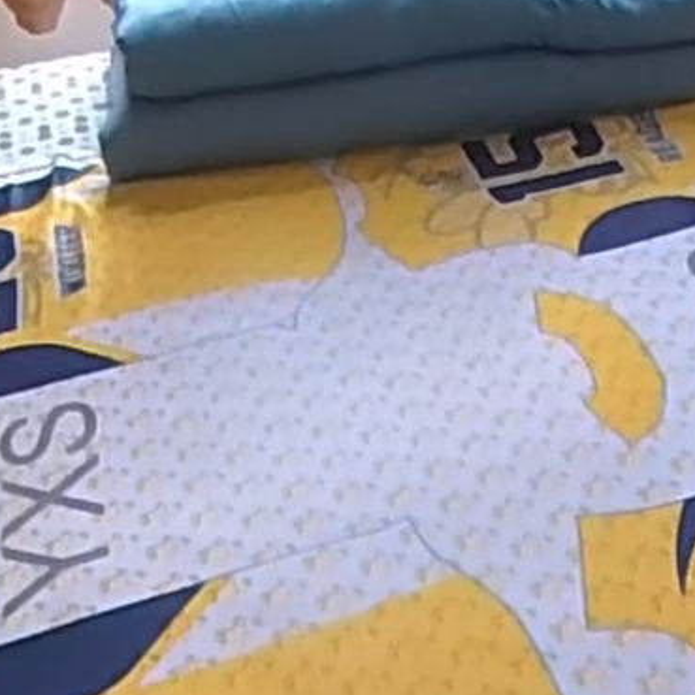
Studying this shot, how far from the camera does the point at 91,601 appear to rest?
107.1cm

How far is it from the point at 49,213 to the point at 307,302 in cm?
40.2

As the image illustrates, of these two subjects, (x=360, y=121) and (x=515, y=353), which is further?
(x=360, y=121)

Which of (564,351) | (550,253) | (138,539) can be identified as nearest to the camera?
(138,539)

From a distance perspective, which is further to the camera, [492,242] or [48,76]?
[48,76]

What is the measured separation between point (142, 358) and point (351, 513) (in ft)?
1.09

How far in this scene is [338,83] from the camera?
1.64 m

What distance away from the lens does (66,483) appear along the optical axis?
3.931ft

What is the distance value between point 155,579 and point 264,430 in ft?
0.68

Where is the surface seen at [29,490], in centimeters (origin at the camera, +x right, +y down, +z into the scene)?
(-30.1, 13.4, 119.8)

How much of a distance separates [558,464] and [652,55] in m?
0.76

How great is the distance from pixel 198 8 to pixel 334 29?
0.17m

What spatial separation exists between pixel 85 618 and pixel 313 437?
277 millimetres

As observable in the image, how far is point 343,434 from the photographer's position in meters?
1.21

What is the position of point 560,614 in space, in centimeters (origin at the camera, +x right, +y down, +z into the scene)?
(17.5, 21.8, 101.1)

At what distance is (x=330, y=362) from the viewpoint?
4.261ft

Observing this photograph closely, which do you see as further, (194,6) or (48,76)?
(48,76)

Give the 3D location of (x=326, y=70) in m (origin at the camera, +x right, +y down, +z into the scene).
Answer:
(-0.027, -0.367, 1.605)

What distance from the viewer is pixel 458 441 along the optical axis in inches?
46.69

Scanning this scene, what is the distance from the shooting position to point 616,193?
4.904 ft

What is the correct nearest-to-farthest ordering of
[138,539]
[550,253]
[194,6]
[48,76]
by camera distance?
1. [138,539]
2. [550,253]
3. [194,6]
4. [48,76]

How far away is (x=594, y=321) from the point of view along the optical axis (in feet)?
4.25

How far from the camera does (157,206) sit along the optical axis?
5.120 feet
